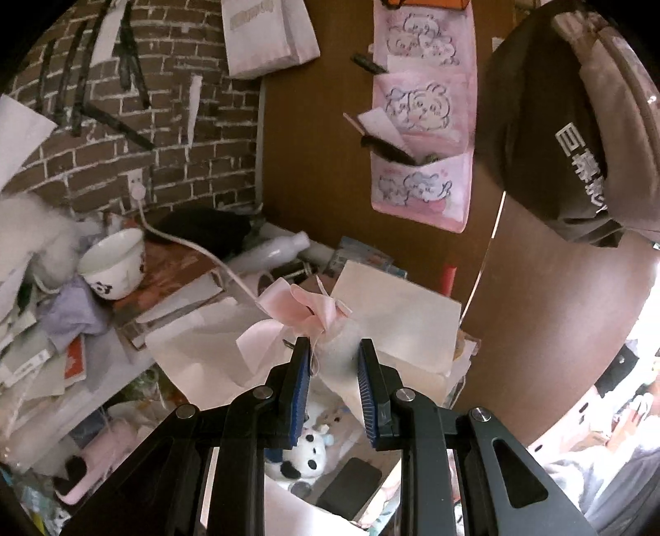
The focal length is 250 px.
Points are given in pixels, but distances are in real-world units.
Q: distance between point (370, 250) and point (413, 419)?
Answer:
around 48.2 centimetres
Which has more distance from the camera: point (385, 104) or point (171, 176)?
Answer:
point (171, 176)
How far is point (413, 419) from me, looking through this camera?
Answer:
around 6.2 centimetres
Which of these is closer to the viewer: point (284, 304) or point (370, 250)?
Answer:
point (284, 304)
